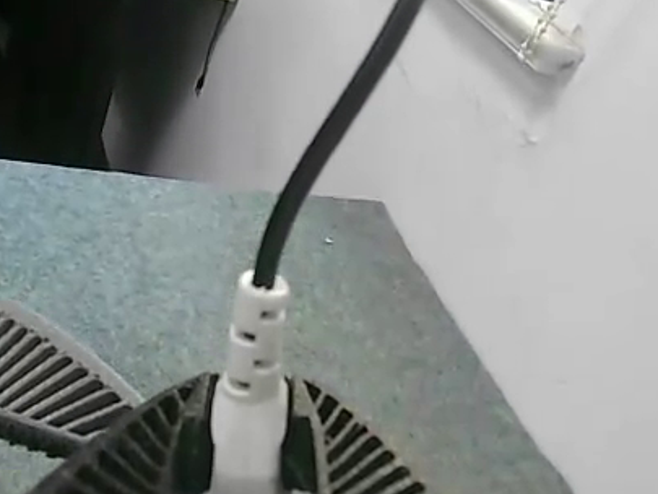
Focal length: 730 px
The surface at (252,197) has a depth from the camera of 77.3 cm.
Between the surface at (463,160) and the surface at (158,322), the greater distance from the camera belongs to the surface at (463,160).
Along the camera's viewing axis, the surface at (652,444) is 56.7 cm out.
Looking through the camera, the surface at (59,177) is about 66.3 cm away.
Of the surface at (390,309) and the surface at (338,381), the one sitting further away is the surface at (390,309).
